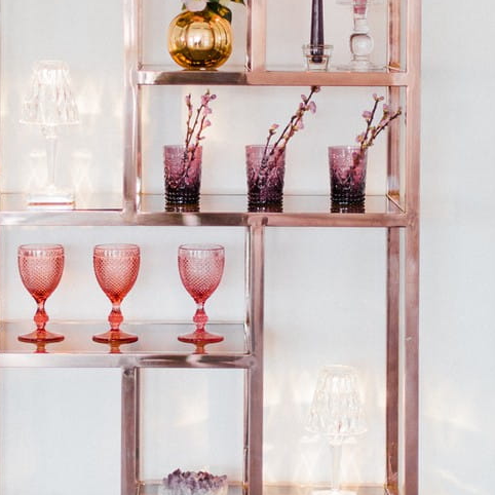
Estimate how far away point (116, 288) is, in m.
2.541
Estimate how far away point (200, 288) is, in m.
2.535
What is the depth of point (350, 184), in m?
2.461
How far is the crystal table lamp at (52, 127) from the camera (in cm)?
253.9
